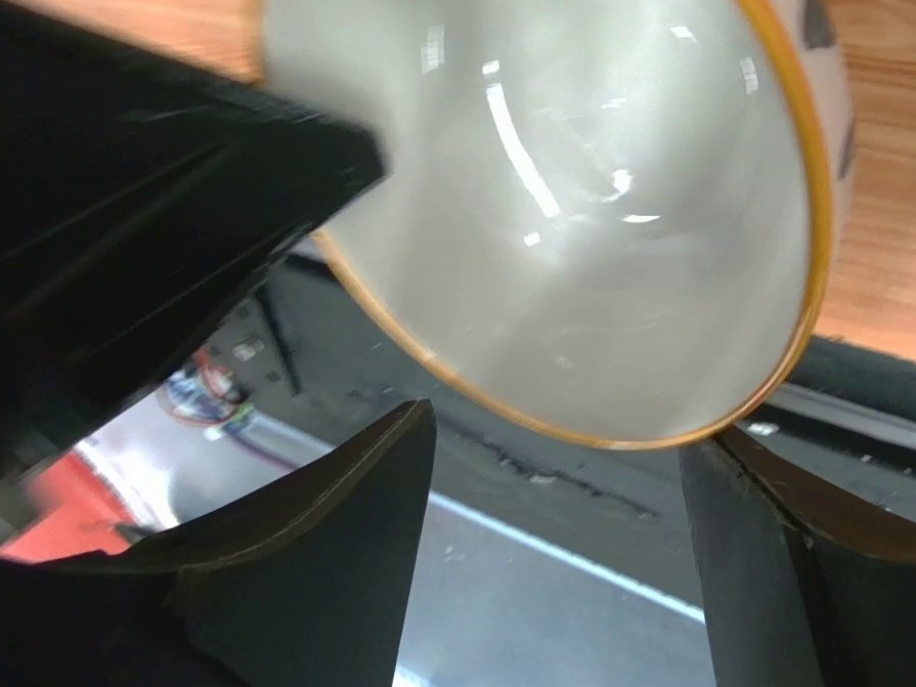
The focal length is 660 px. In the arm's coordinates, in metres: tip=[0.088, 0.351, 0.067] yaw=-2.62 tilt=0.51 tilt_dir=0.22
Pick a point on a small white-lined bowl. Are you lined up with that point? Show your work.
Small white-lined bowl: pixel (584, 248)
Going straight down, the gripper lands at: (552, 420)
Gap right in the image ~ -0.007 m, after correcting for the viewing angle (in raw pixels, the point is right of the landing spot)
Gap up in the image ~ 0.027 m
Image right, in the arm's axes = (cos(yaw), sin(yaw)) = (cos(-2.62), sin(-2.62)) = (-0.867, -0.498)
Image up, in the arm's axes = (-sin(yaw), cos(yaw)) = (0.498, -0.867)
Move = gap right * image right + gap up * image up = -0.007 * (-0.867, -0.498) + 0.027 * (0.498, -0.867) = (0.020, -0.020) m
New position = tip + move = (0.088, 0.351) + (0.020, -0.020) = (0.108, 0.331) m
Distance to move = sqrt(0.020**2 + (-0.020)**2) = 0.028 m
Lined up (within 0.02 m)? 0.028 >= 0.02, so no
